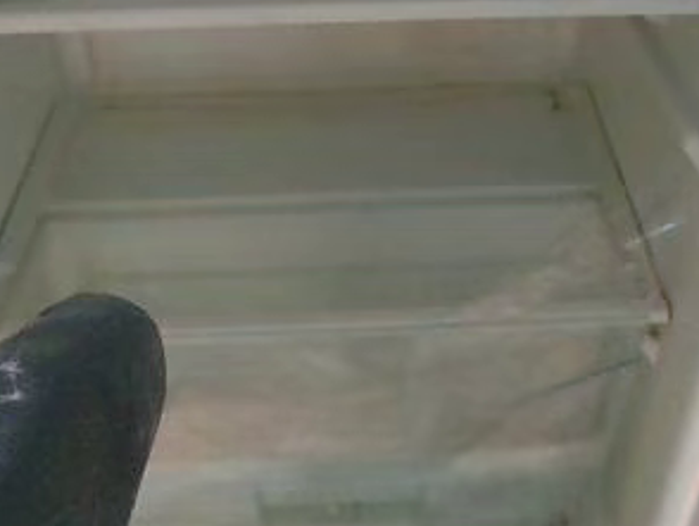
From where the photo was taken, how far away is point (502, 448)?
594 millimetres

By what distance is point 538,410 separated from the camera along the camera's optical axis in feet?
1.86

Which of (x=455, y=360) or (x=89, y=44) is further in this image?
(x=89, y=44)

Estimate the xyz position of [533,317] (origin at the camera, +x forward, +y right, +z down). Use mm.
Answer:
(510, 99, 30)

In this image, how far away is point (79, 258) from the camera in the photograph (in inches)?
24.84

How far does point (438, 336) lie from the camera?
52.4 cm

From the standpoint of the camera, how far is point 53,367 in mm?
78

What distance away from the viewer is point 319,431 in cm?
58.2

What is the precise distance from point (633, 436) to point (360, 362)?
0.18 metres

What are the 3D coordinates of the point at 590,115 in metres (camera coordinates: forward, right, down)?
(0.650, 0.165, -0.100)

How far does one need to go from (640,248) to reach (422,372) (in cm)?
14.3

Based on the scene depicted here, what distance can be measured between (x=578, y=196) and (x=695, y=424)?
18.4 cm

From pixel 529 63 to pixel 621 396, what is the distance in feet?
0.85

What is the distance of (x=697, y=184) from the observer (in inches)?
17.94

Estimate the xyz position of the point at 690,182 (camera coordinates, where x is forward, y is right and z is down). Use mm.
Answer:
(463, 167, -39)

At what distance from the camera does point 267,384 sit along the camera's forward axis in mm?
553

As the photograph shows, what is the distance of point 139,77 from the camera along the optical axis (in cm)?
69.7

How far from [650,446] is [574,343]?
0.09m

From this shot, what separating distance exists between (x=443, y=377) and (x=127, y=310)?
0.46 metres
